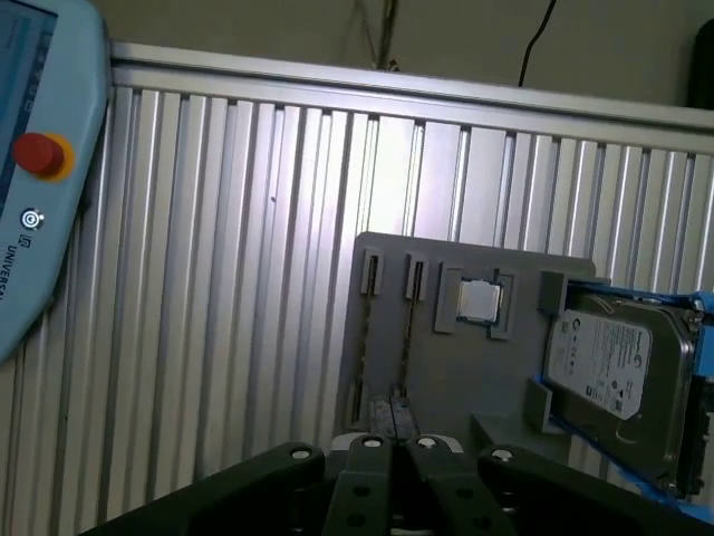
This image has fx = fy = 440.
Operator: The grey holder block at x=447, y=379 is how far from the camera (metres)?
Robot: ~0.375 m.
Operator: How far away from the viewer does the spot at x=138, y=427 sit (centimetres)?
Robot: ~37.7 cm.
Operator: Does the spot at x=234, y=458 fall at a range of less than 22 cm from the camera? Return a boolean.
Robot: False
